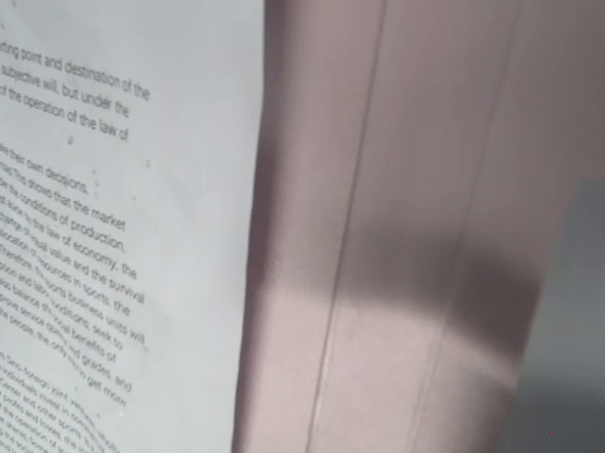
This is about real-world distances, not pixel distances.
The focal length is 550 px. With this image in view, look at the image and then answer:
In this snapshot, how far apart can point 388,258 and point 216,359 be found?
0.053 metres

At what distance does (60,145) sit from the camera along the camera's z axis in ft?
0.455

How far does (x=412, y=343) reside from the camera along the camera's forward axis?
99mm

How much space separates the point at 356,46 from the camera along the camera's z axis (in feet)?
0.305

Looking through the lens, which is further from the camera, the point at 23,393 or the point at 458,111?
the point at 23,393

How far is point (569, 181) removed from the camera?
0.079 m

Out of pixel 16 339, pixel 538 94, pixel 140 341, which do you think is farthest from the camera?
pixel 16 339

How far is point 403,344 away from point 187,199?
0.180ft

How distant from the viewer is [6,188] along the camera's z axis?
0.507ft

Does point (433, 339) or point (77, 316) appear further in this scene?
point (77, 316)

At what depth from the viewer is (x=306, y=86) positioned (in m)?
0.100

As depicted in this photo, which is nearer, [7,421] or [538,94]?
[538,94]

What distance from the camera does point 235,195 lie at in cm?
11.5

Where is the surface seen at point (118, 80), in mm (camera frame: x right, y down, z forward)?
(-43, -31, 123)

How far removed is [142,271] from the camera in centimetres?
13.5

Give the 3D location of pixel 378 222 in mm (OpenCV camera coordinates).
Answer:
(12, -1, 97)

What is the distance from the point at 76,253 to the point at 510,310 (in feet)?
0.362

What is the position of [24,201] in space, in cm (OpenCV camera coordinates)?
(-8.0, -0.7, 15.2)

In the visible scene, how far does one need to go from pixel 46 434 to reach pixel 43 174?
8.5cm

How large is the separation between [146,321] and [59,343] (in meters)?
0.040

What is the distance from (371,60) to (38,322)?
128 millimetres

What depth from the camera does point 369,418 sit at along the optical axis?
0.108 m

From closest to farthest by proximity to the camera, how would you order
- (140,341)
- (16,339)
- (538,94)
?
(538,94), (140,341), (16,339)
